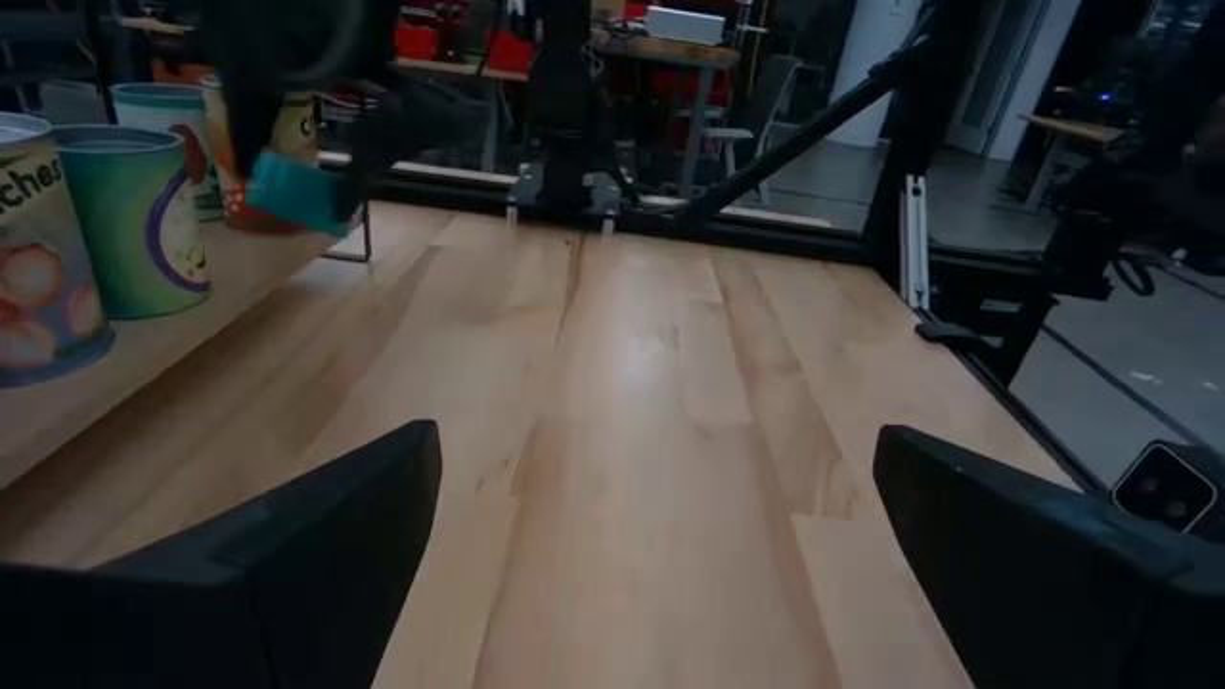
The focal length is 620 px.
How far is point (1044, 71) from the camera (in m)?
4.71
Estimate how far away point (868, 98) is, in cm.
61.3
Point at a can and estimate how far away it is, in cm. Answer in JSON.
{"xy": [58, 335], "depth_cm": 26.4}
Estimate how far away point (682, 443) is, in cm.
36.3
